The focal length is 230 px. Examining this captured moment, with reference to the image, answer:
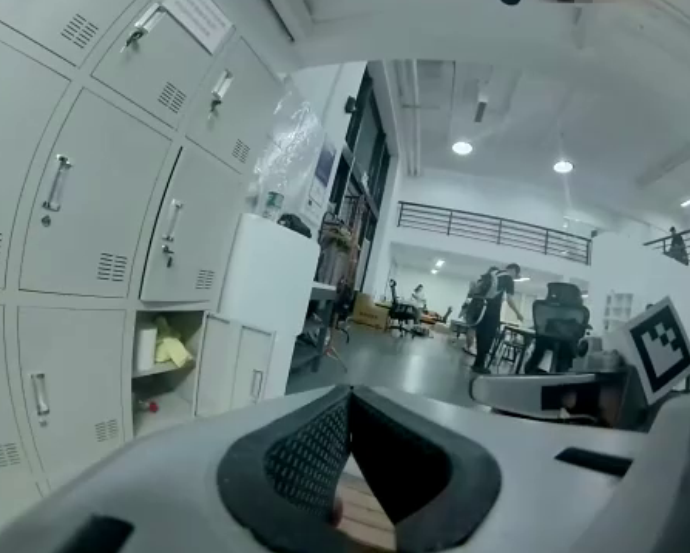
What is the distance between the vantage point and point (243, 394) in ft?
2.38

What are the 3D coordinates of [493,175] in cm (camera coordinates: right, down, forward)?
(410.7, -280.0, 550.8)

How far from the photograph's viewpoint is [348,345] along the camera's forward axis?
3101mm

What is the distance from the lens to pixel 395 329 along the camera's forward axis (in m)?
4.93

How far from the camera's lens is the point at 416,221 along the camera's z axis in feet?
18.83

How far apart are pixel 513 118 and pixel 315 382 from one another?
603.7 centimetres

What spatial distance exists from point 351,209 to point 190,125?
11.789 ft

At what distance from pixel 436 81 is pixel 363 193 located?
2.76m

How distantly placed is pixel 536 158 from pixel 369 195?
176.81 inches

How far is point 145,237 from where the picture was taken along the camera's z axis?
486mm

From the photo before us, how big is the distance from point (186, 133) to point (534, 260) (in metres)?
7.16

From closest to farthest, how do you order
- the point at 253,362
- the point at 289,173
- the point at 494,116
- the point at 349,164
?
the point at 253,362, the point at 289,173, the point at 349,164, the point at 494,116

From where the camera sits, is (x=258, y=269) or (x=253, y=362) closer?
(x=253, y=362)

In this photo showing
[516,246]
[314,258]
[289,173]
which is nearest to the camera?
[289,173]

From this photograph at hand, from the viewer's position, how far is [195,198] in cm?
59.0

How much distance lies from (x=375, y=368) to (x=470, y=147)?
5.64 m

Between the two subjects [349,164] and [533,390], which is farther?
[349,164]

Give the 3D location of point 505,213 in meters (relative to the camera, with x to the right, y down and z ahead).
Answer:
(4.294, -1.666, 5.394)

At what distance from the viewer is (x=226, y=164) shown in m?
0.67

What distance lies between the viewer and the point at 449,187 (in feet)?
18.84

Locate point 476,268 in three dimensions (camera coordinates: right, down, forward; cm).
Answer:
(333.6, -20.9, 546.5)

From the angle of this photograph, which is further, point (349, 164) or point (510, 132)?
point (510, 132)

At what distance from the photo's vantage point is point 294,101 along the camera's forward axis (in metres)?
0.94
